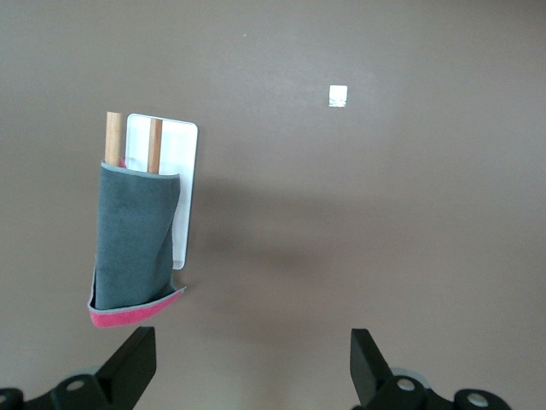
Give the depth of the cloth @ 131,248 relative to the camera. -> roughly 42.7 cm
Would you say the cloth @ 131,248 is left or right of the gripper? -> left
